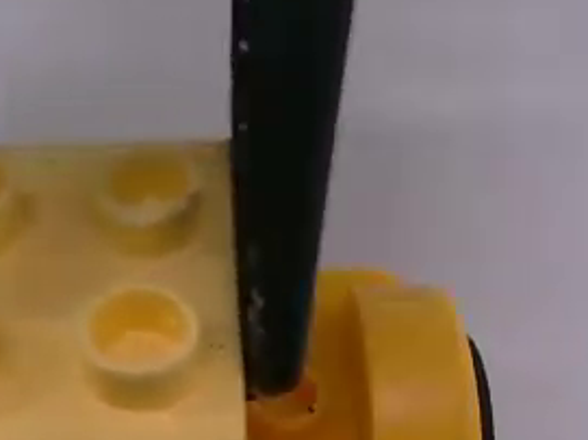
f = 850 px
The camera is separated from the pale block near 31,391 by 6.5 cm.
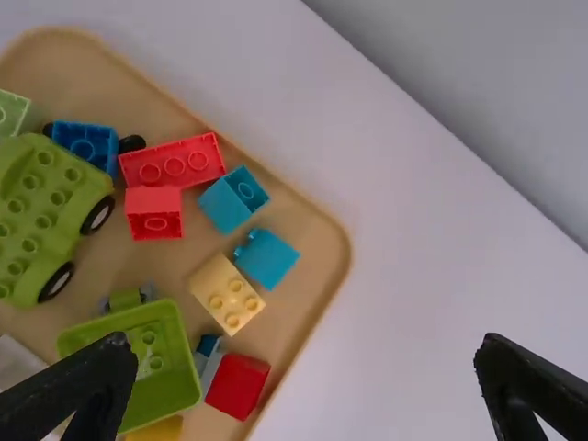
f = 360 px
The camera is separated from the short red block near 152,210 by 21.3 cm.
